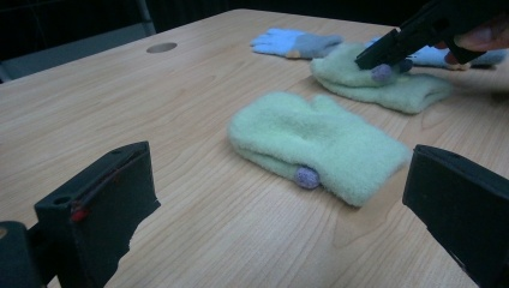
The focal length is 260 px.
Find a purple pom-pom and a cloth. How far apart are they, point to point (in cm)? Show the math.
Purple pom-pom: at (306, 177), depth ≈ 15.9 cm
Cloth: at (291, 133), depth ≈ 18.0 cm
Offset in the image plane ≈ 2.8 cm
Depth offset = 18.0 − 15.9 = 2.1 cm
Distance = √(offset in the image plane² + depth offset²) = √(2.8² + 2.1²) = 3.5 cm
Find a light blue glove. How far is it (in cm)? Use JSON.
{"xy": [288, 43], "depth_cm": 35.0}
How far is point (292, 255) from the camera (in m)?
0.13
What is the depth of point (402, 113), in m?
0.22
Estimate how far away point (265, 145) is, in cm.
17.4
